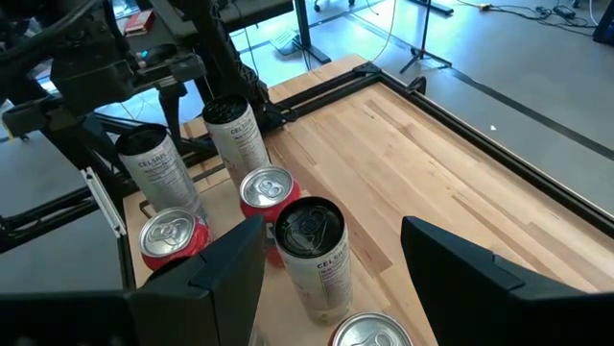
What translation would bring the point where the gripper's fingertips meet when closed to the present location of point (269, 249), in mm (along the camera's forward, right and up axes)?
(238, -59, -67)

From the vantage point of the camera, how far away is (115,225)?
633mm

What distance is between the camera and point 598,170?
1641 mm

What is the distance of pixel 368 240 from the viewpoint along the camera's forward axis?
55.8 cm

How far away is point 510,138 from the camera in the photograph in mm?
1873

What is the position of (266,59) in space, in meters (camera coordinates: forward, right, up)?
(2.894, -0.434, 1.059)

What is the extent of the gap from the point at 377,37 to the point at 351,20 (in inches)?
18.63

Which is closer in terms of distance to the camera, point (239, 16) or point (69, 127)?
point (69, 127)

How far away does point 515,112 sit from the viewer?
2.027m

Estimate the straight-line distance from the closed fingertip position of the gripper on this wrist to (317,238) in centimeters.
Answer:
12.7

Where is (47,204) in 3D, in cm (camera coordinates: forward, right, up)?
(68.7, -59.3, -7.0)

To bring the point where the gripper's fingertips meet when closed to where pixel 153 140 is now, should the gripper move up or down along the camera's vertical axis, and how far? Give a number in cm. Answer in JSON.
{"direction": "up", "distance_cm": 5.3}

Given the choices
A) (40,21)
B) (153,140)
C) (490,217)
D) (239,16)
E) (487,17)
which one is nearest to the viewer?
(40,21)

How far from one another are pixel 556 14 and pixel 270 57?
2.679m

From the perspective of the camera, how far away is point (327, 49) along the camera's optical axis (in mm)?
2923

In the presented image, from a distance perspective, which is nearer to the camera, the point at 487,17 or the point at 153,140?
the point at 153,140

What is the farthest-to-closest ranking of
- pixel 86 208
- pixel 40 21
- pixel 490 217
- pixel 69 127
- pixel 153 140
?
pixel 86 208 > pixel 490 217 > pixel 153 140 > pixel 69 127 > pixel 40 21

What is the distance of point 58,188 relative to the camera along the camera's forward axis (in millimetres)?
2041

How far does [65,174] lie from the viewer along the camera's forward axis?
6.988ft

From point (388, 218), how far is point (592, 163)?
1764mm

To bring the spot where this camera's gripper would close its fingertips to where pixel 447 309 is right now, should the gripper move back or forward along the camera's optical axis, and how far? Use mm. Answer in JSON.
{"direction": "back", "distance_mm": 31}

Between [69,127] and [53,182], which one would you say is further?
[53,182]

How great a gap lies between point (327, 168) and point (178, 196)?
375mm

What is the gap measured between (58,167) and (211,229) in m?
2.425

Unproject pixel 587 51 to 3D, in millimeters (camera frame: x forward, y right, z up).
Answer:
(2384, 2126, 939)

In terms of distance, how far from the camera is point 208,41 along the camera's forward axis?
0.561 meters

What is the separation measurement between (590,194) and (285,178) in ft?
6.169
